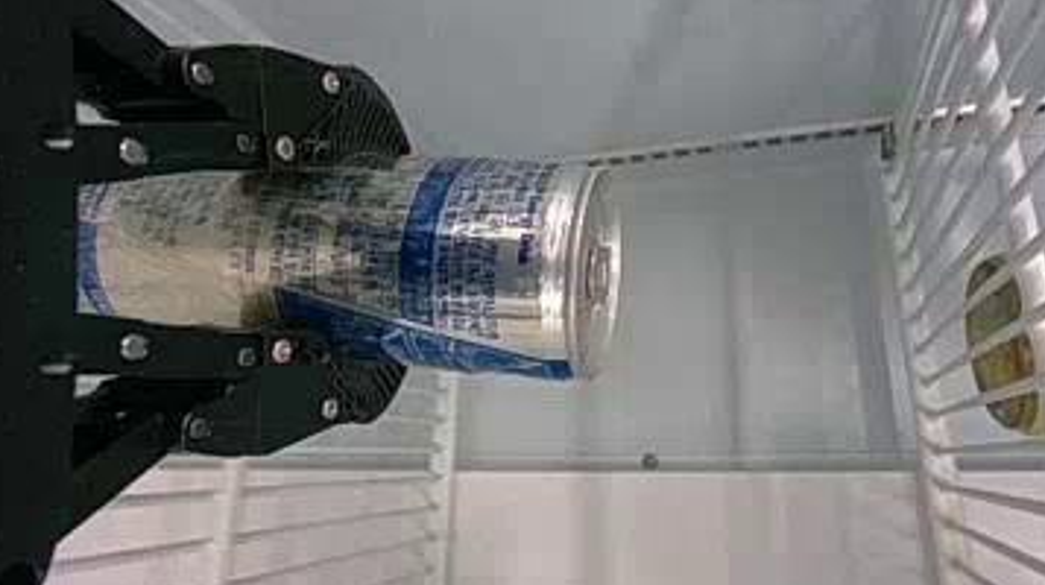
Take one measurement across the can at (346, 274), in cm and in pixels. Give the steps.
Actual span ~ 4.8 cm
Endpoints: (342, 353), (354, 160)
Span in the image = sqrt((354 - 342)**2 + (353 - 160)**2) = 193 px
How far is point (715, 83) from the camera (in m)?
0.33
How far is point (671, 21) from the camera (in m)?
0.28
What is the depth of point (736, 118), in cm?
36.3
